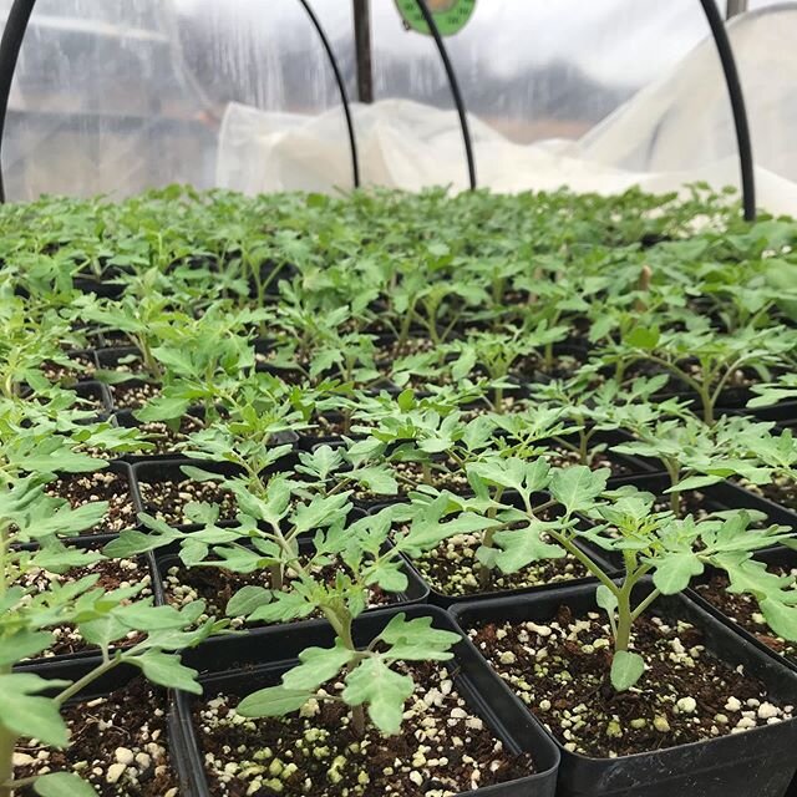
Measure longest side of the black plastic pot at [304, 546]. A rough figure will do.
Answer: Estimated 4 inches.
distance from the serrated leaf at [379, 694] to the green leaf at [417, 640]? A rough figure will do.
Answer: About 1 inch, straight-line.
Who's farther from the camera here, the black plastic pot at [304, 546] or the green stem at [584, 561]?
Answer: The black plastic pot, it's more distant.
